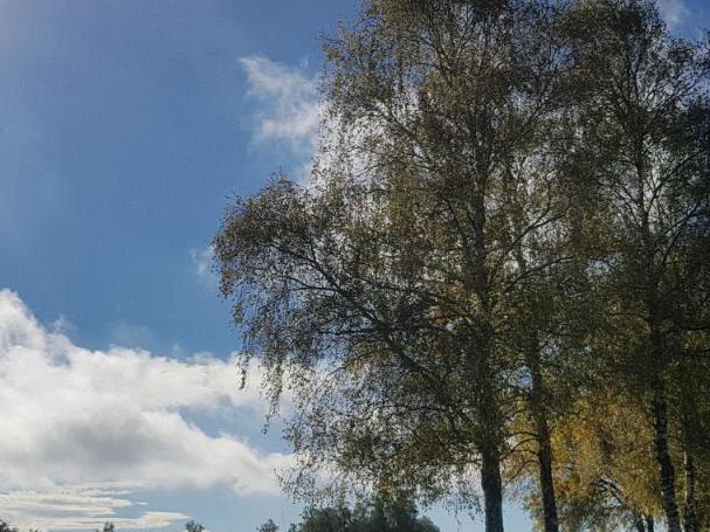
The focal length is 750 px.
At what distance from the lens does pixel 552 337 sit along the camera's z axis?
22.9 m

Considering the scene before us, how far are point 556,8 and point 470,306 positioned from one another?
10.4m

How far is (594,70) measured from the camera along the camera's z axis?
84.5 ft

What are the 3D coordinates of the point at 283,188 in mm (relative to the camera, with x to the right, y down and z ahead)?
(-2288, -2386, 24240)

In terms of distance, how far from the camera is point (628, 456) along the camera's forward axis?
29.3m

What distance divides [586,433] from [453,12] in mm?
17125

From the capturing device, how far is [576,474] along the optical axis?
35234mm

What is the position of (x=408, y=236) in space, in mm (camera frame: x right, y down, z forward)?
(1660, -850, 23884)

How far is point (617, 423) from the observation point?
2666 centimetres

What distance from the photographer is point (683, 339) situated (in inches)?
992

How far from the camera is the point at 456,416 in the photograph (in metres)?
22.7

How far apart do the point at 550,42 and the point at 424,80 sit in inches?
167

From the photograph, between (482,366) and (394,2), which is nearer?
(482,366)

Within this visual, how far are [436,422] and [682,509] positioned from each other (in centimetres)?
1254

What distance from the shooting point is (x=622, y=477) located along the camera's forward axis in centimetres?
3244

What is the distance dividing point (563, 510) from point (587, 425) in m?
9.54

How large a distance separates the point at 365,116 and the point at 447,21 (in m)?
4.13

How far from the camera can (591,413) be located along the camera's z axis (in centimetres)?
2551

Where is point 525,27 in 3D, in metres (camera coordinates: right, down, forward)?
(5.59, -7.74, 26.29)

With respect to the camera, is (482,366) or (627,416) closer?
(482,366)
